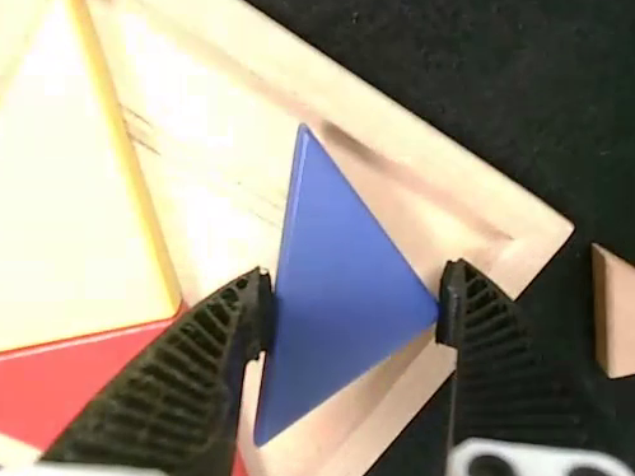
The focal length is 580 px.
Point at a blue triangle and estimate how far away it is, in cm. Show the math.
Location: (337, 280)
Endpoints: (276, 285), (436, 307)
Span in the image = √((436 - 276)² + (307 - 285)²) = 162 px
Real span ≈ 3.4 cm
Distance from the camera = focal length · real span / span in the image = 580 · 3.4 / 162 = 12.2 cm
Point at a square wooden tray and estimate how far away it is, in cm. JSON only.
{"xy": [405, 154], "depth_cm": 12.2}
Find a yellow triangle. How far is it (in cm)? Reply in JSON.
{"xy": [37, 243], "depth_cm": 12.4}
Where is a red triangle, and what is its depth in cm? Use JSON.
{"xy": [37, 383], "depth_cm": 13.2}
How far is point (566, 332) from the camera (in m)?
0.144
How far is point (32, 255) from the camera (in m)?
0.124
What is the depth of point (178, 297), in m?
0.132
